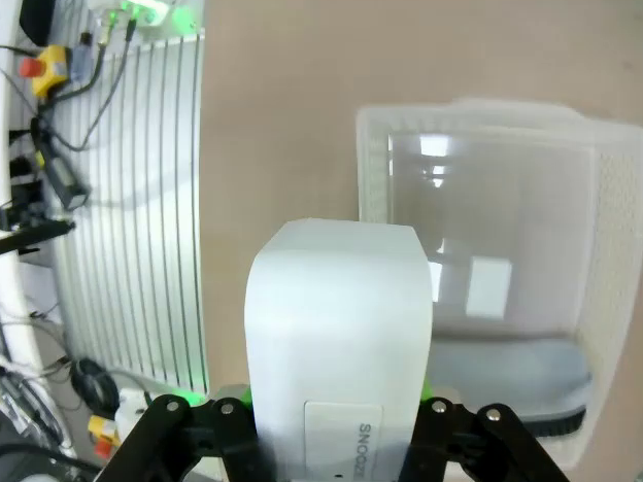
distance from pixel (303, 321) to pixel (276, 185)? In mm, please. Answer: 271 mm.
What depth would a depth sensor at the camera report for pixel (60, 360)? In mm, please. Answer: 687 mm.
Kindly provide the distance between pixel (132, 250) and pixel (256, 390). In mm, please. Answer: 580 mm.
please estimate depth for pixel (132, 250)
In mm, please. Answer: 580 mm.
